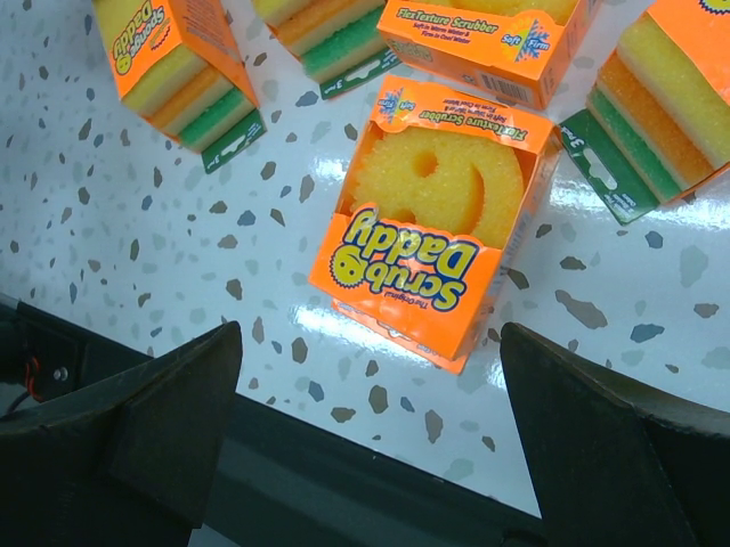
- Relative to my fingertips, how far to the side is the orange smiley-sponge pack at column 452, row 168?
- right by 43 millimetres
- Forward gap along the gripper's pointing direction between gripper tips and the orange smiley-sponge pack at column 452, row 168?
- 120 millimetres
